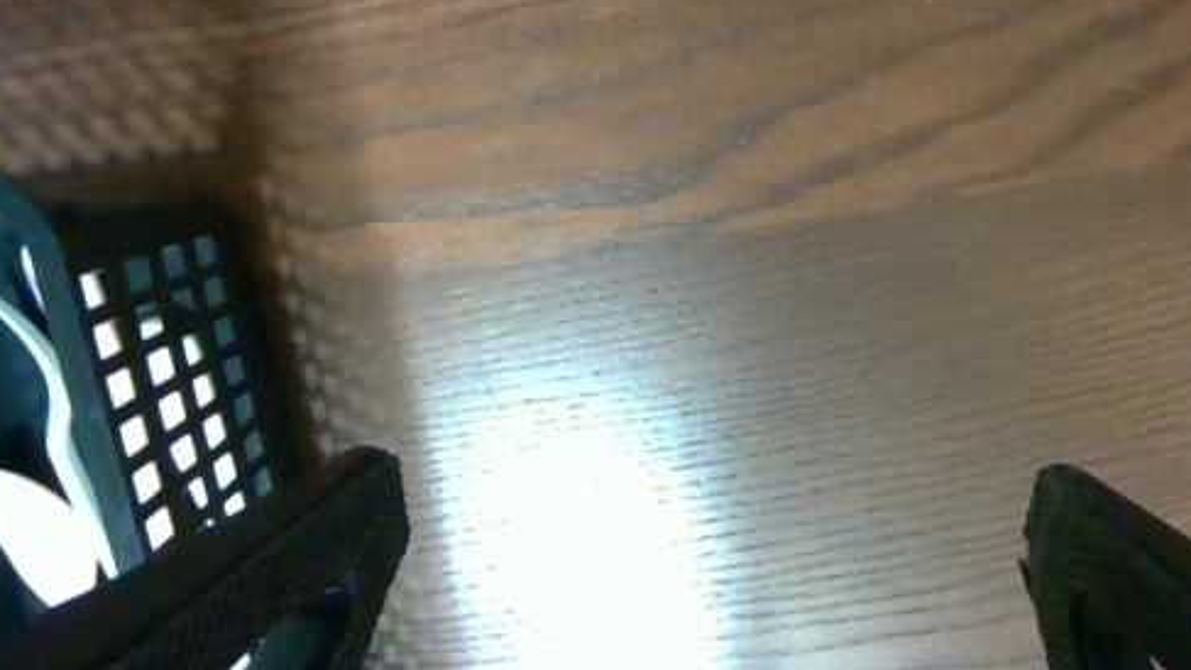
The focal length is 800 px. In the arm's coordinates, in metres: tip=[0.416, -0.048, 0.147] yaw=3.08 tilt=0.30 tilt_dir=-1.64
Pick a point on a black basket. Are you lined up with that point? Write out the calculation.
Black basket: pixel (143, 304)
Where the gripper would land: (711, 273)
Offset right in the picture ~ -0.142 m
Offset up in the picture ~ 0.001 m
Picture right, in the arm's axes = (cos(yaw), sin(yaw)) = (cos(3.08), sin(3.08)) = (-0.998, 0.062)
Picture up, in the arm's axes = (-sin(yaw), cos(yaw)) = (-0.062, -0.998)
Move = offset right * picture right + offset up * picture up = -0.142 * (-0.998, 0.062) + 0.001 * (-0.062, -0.998) = (0.142, -0.010) m
Target = tip + move = (0.416, -0.048) + (0.142, -0.010) = (0.558, -0.058) m
Length of the move = sqrt(0.142**2 + (-0.010)**2) = 0.142 m
Lined up (within 0.02 m)? 0.142 >= 0.02, so no
